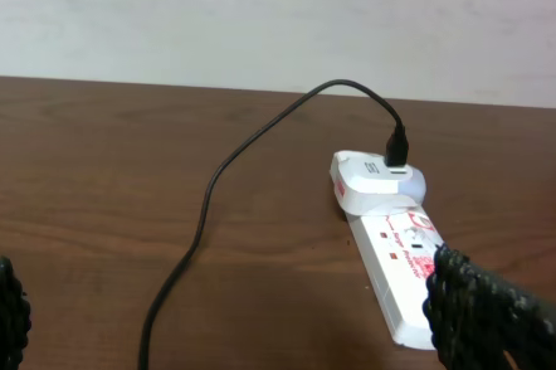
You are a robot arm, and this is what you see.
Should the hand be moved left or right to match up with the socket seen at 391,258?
Right

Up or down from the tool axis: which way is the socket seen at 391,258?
Down

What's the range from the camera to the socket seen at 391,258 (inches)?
11.7 inches

